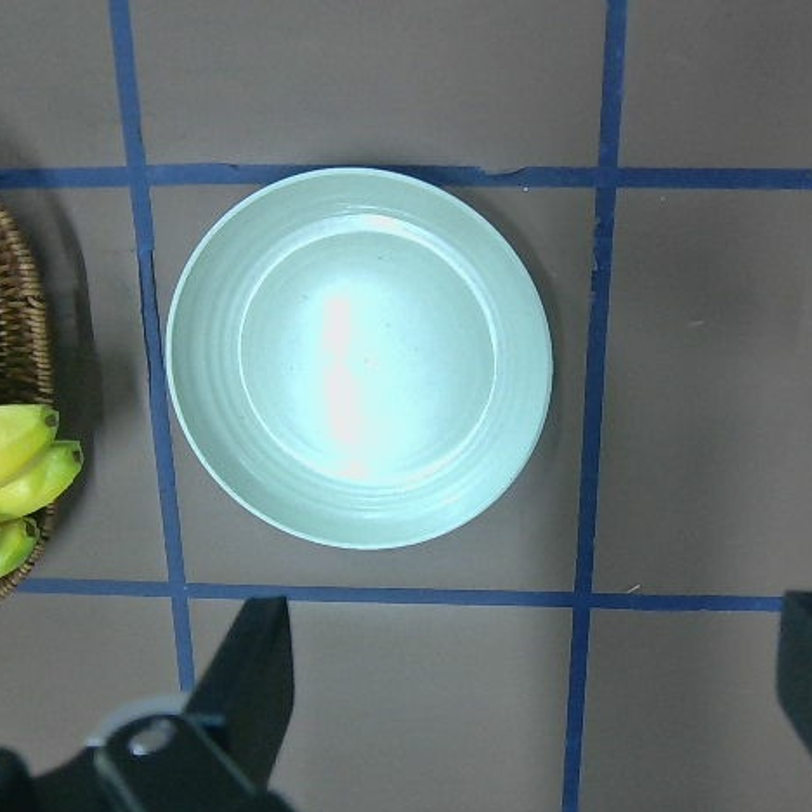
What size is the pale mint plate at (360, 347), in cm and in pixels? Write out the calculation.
True size ≈ 19.6 cm
Opposite edges: (167, 359), (550, 359)
Size in pixels = 550 − 167 = 383 px
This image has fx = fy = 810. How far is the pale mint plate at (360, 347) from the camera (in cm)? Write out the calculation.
Distance from the camera = focal length × true size ÷ size in pixels = 810 × 19.6 ÷ 383 = 41.5 cm
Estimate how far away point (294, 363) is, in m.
0.43
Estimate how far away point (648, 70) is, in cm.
39.1
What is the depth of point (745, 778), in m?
0.50
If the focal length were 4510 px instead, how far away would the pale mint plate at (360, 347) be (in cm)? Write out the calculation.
Distance from the camera = focal length × true size ÷ size in pixels = 4510 × 19.6 ÷ 383 = 230.8 cm
